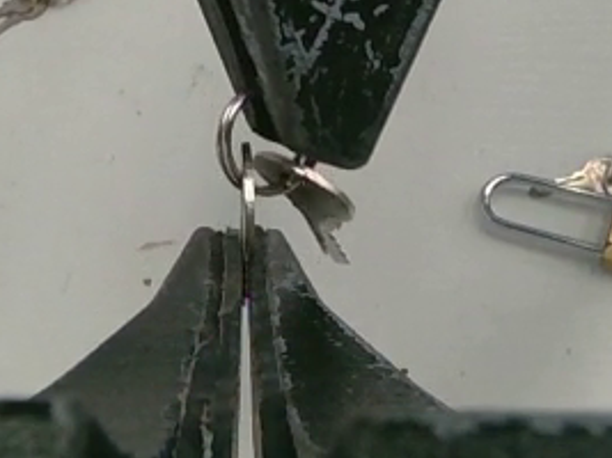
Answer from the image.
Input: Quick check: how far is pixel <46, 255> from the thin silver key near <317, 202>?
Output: Close to 28.2 centimeters.
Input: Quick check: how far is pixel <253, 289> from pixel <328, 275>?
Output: Close to 23.6 centimeters.
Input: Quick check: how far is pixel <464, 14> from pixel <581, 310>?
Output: Close to 14.2 centimeters.
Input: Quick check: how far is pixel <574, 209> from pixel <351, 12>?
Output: Close to 25.2 centimeters.
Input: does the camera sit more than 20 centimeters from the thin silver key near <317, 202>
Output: no
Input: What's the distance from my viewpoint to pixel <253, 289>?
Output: 11.5 centimeters or so.
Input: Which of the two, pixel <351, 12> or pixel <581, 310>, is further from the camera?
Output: Pixel <581, 310>, it's more distant.
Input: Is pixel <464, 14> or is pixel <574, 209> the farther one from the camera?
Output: That would be pixel <464, 14>.
